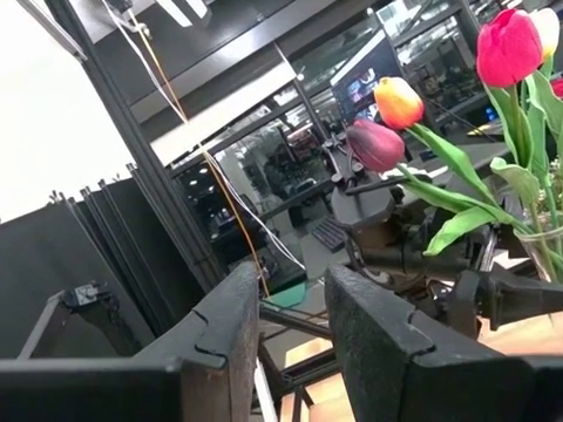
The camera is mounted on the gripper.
Is the vase @ (551, 240) inside 0.5 meters of the manipulator's finger tips? Reply YES or NO.
YES

How far left/right must the TCP travel to sit in line with the leaf @ (470, 218)?
right by 0.177 meters

Give the along-axis distance from the fingertip plane to the leaf @ (470, 218).
0.219 meters

